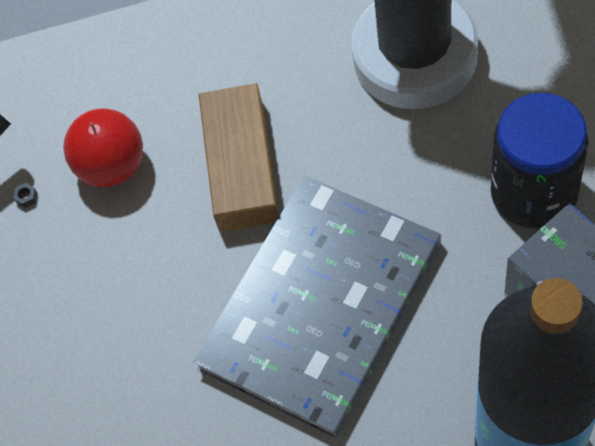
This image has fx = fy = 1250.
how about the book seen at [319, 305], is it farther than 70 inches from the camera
No.
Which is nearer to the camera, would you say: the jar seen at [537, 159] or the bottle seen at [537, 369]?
bottle
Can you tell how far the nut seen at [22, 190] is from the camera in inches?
46.7
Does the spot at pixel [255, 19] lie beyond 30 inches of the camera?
Yes.
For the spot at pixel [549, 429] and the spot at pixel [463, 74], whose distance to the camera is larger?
spot at pixel [463, 74]
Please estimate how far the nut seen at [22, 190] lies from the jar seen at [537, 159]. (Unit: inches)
19.2
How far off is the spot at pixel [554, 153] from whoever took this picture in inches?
40.1
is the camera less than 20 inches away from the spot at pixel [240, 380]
No.
